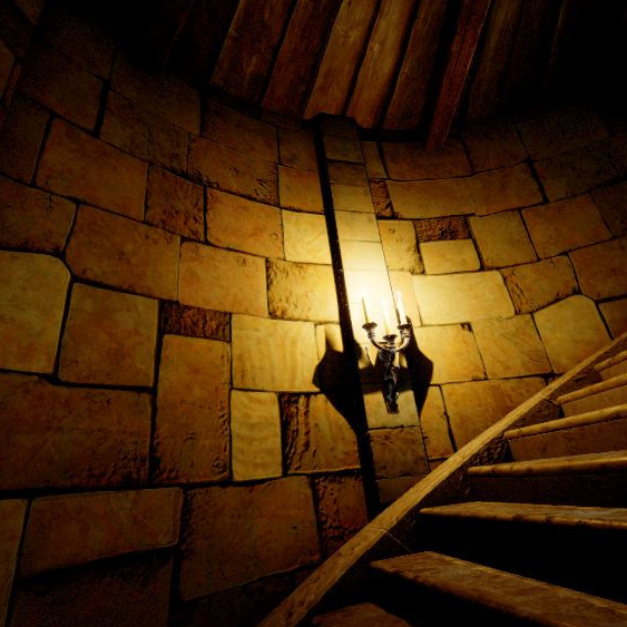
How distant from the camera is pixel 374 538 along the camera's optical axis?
2246 mm

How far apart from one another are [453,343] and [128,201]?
3.12 m

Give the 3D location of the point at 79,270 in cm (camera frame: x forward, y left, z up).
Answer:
(231, 152, 28)

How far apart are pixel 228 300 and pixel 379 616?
7.61 feet

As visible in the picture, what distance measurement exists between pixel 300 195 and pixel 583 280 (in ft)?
9.91

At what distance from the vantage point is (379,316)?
10.9ft

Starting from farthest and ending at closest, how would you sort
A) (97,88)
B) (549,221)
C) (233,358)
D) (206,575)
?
1. (549,221)
2. (97,88)
3. (233,358)
4. (206,575)

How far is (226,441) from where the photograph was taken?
97.4 inches

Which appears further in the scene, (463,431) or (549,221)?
(549,221)

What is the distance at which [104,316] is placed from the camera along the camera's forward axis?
7.56 feet

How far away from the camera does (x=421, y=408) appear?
3.16 m

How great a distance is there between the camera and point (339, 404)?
117 inches

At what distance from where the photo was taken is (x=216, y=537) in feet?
7.18

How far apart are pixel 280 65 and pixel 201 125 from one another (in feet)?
3.63

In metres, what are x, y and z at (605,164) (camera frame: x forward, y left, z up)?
(4.03, -3.19, 1.62)

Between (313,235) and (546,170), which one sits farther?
(546,170)

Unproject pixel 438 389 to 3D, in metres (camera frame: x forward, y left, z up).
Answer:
(3.27, -1.14, -0.70)

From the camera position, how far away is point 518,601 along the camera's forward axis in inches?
51.5

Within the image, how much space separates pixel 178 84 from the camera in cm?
368

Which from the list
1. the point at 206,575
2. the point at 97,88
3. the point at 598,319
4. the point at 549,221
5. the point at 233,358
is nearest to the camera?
the point at 206,575

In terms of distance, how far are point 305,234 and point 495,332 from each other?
7.01 feet

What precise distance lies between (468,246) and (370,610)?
3461 mm

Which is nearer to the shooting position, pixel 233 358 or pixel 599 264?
pixel 233 358
